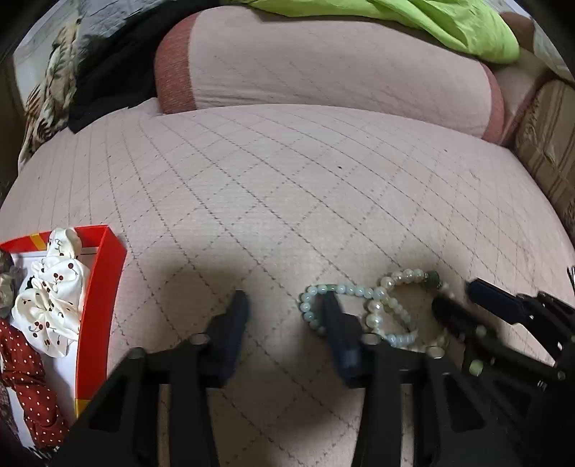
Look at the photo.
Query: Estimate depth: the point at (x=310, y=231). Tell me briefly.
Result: The depth is 5.9 inches.
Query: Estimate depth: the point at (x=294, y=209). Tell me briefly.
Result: The depth is 6.4 inches.
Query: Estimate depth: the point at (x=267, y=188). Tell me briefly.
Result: The depth is 6.9 inches.
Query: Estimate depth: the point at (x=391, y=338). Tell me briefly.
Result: The depth is 4.3 inches.
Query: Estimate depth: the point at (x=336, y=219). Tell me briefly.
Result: The depth is 6.2 inches.
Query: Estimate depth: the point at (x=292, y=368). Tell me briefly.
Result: The depth is 4.0 inches.
